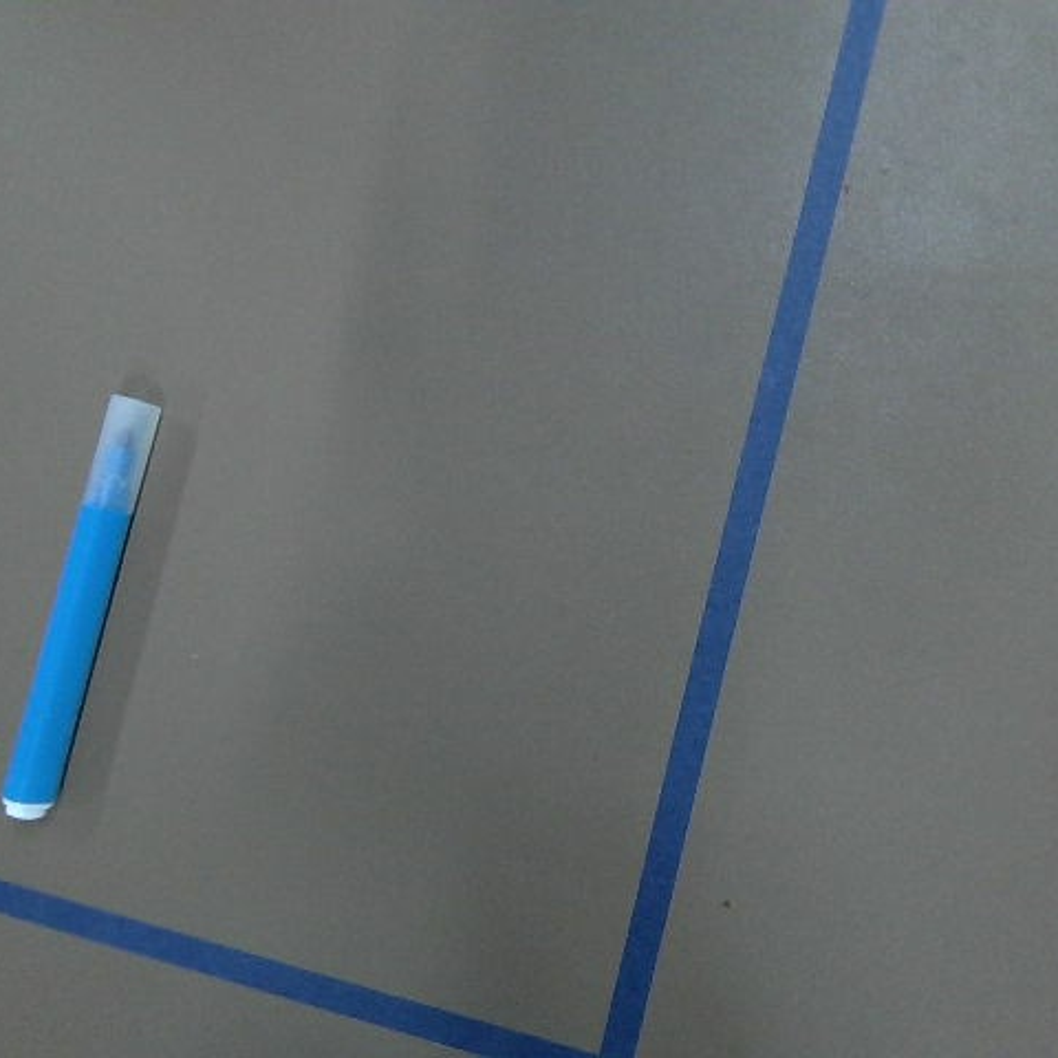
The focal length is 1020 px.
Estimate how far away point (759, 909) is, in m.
0.295
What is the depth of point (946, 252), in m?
0.301
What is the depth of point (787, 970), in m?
0.293
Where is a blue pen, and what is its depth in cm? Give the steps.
Location: (133, 419)
Opposite edges: (23, 818), (138, 399)
Apparent size = sqrt((138 - 23)^2 + (818 - 399)^2) = 434 px
Physical size ≈ 13.3 cm
Depth = focal length * physical size / apparent size = 1020 * 13.3 / 434 = 31.3 cm
